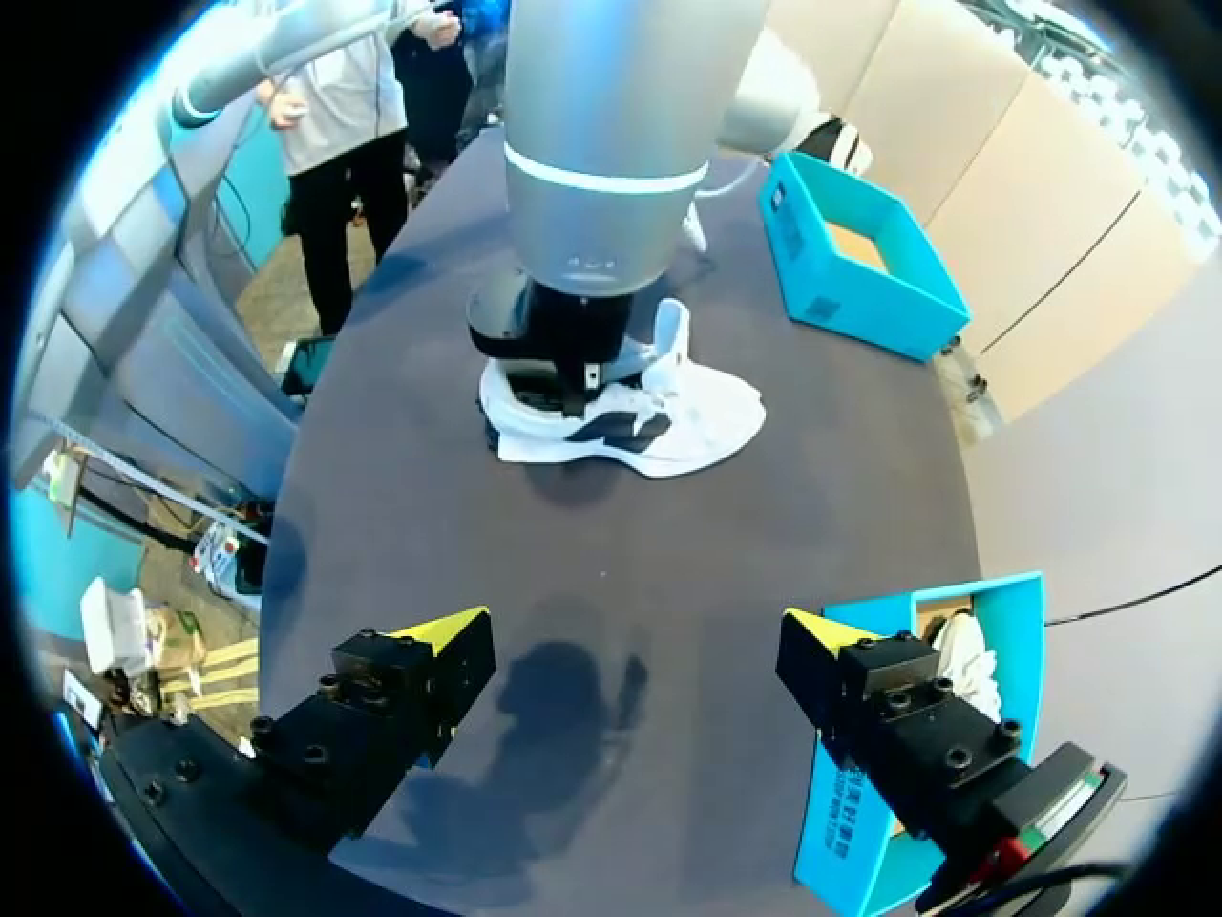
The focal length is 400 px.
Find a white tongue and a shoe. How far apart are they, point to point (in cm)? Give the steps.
White tongue: pixel (659, 373), depth ~ 34.3 cm
Shoe: pixel (673, 425), depth ~ 37.8 cm
Offset in the image plane ~ 4.4 cm
Depth offset = 37.8 - 34.3 = 3.5 cm
Total distance = sqrt(offset in the image plane**2 + depth offset**2) = sqrt(4.4**2 + 3.5**2) = 5.6 cm
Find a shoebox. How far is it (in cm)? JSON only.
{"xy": [863, 276], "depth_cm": 43.5}
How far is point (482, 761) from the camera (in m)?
0.290
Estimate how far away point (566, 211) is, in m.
0.147
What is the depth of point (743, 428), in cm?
40.5
